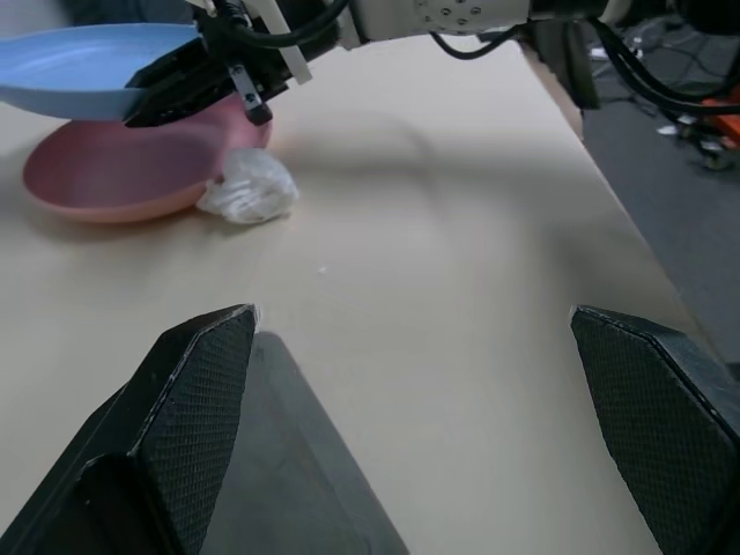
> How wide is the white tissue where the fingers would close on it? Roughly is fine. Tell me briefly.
About 5 cm, judging by the image.
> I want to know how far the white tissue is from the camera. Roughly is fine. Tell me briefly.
Close to 30 cm.
